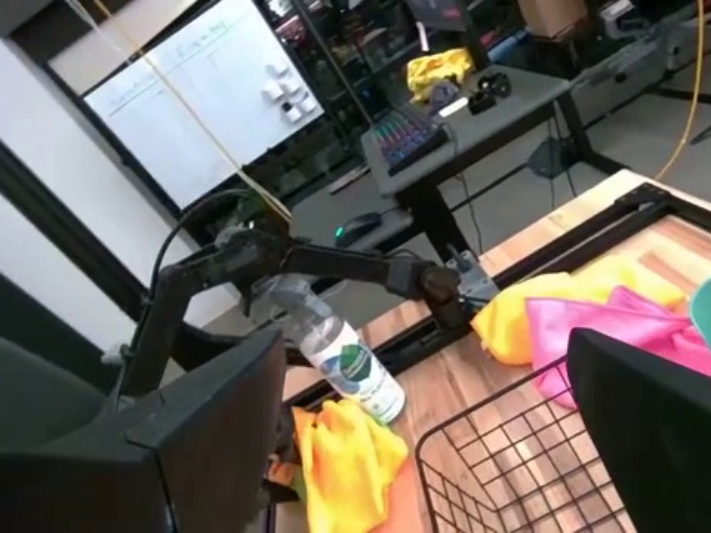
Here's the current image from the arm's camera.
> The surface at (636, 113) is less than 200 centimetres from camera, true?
no
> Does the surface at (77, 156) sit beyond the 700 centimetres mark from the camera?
no
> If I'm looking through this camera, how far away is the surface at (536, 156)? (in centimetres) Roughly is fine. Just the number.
304
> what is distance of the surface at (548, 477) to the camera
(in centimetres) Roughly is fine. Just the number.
50
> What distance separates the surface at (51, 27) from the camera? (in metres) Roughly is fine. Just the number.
3.43
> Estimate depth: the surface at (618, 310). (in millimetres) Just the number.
559
